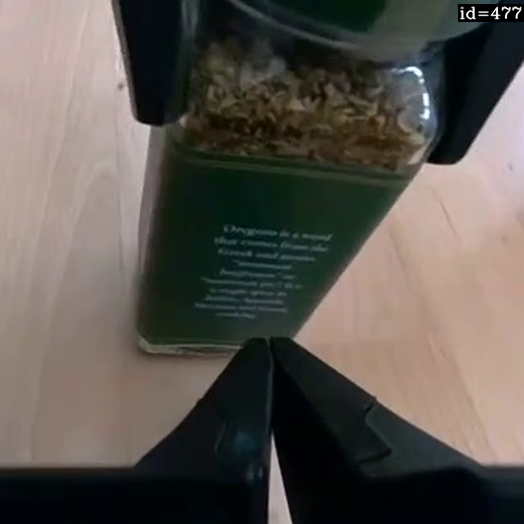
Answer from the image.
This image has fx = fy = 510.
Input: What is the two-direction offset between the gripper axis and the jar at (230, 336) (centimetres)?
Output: left 0.6 cm, up 0.1 cm
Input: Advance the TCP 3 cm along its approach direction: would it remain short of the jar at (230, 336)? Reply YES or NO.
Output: NO
